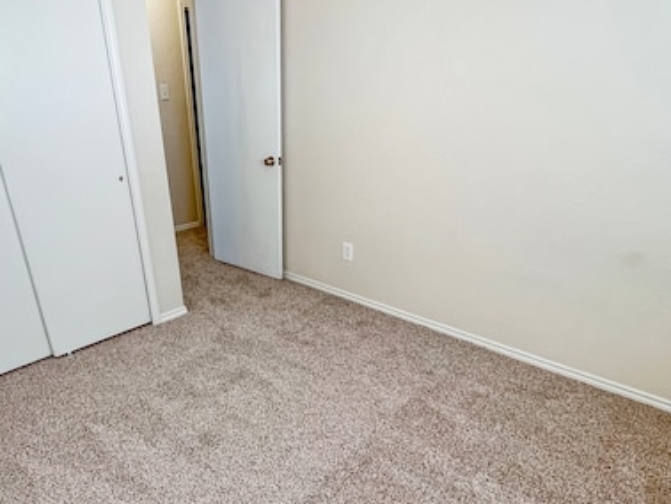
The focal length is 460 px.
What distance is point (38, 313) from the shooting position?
219cm

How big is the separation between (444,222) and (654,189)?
903 millimetres

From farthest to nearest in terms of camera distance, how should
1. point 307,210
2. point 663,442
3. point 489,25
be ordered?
point 307,210, point 489,25, point 663,442

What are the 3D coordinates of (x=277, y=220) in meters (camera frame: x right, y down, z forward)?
(-0.42, -0.19, 3.24)

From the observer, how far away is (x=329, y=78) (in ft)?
9.24

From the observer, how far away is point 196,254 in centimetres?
386

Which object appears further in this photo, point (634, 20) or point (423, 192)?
point (423, 192)

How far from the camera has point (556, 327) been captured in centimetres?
231

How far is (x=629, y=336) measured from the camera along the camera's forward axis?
2123 mm

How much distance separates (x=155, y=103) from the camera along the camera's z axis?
2483 mm

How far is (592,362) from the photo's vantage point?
7.35 ft

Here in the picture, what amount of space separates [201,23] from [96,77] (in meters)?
1.27

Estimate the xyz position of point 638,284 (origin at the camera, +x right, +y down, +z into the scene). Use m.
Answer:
(1.28, 0.16, 2.07)

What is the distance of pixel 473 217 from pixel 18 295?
232 cm

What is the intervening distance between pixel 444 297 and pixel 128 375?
1772mm

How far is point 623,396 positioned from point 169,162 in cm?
387

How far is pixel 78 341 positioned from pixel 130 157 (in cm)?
104

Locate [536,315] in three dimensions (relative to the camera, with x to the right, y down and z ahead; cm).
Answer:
(100, 34, 236)

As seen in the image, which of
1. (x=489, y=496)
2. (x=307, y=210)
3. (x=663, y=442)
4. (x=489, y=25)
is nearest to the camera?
(x=489, y=496)

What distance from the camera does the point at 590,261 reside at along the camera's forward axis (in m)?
2.16

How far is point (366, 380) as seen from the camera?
220 centimetres

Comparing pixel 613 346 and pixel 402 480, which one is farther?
pixel 613 346

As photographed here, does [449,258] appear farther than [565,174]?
Yes
